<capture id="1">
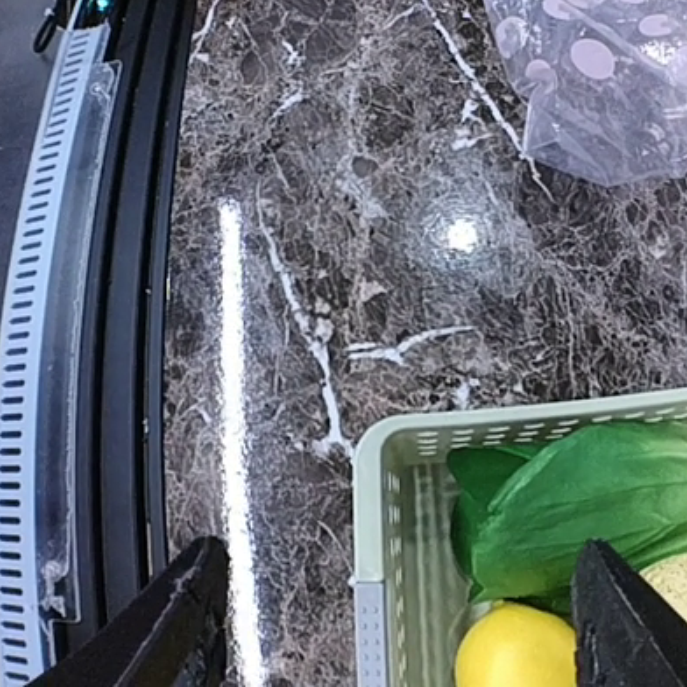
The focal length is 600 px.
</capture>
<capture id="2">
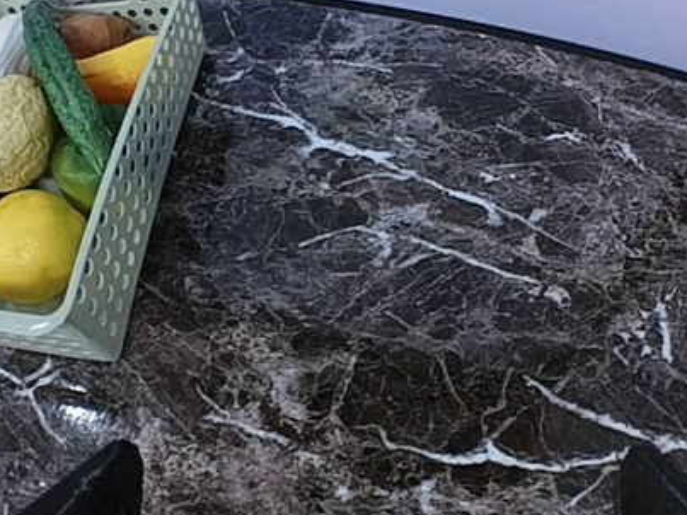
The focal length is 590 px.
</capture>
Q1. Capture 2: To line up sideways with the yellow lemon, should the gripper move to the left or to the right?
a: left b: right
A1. a

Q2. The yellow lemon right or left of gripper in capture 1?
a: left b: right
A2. b

